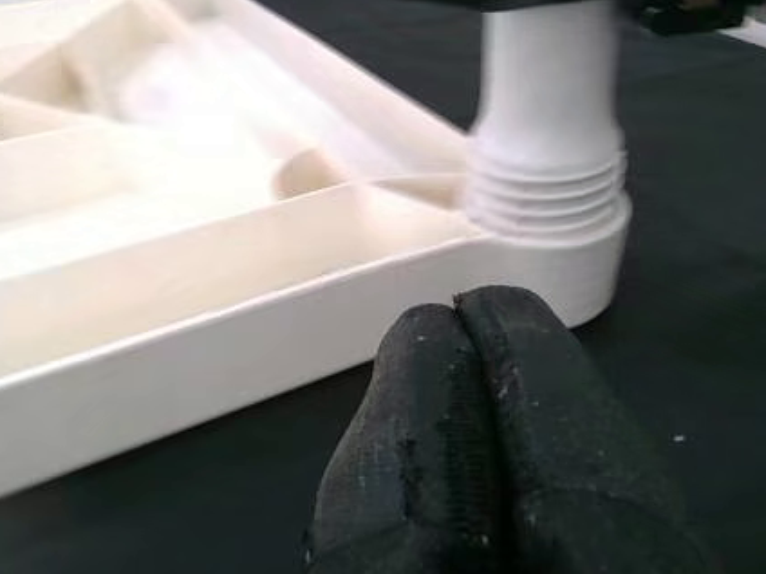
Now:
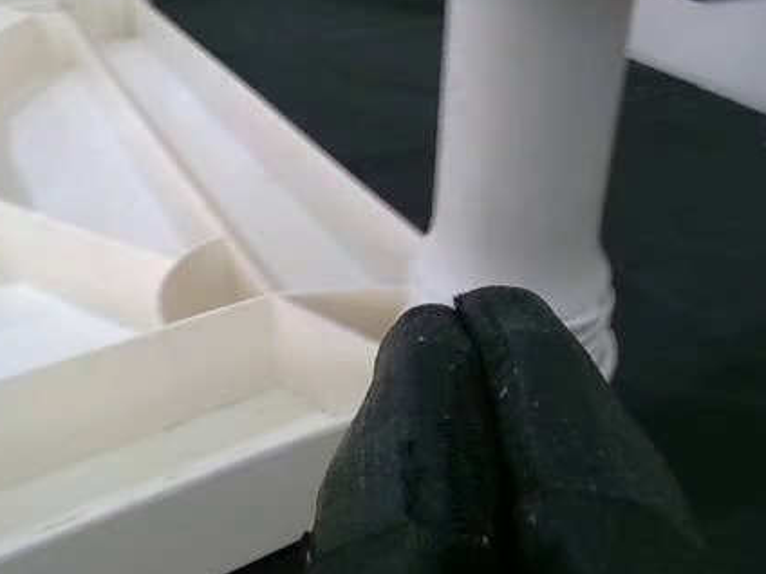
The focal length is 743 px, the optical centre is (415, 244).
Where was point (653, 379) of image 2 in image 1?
[700, 301]
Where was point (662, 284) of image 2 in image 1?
[715, 223]
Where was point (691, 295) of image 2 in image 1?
[743, 232]
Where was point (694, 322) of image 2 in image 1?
[744, 254]
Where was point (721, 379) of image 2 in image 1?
out of view
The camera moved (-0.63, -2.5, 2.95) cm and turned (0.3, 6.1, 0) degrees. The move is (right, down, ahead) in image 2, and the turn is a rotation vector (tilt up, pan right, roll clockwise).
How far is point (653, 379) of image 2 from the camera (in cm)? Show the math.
Match in image 1: (700, 301)
Lens distortion: small
With the camera's turn undone = (700, 301) rotated by (-0.3, -6.1, 0) degrees = (613, 303)
Parallax in y = 303 - 379 = -76 px
Pixels from centre = 303 - 244 = 59 px
Depth = (focal length · move down - pixels from centre · move ahead) / parallax = (743 · (-2.5) - 59 · 2.95) / (-76) = (-1857.5 - 174.05) / (-76) = -2031.55 / (-76) = 26.7 cm
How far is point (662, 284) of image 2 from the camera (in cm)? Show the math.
Match in image 1: (715, 223)
Lens distortion: small
With the camera's turn undone = (715, 223) rotated by (-0.3, -6.1, 0) degrees = (626, 228)
Parallax in y = 228 - 284 = -56 px
Pixels from centre = 228 - 244 = -16 px
Depth = (focal length · move down - pixels from centre · move ahead) / parallax = (743 · (-2.5) - (-16) · 2.95) / (-56) = (-1857.5 - (-47.2)) / (-56) = -1810.3 / (-56) = 32.3 cm
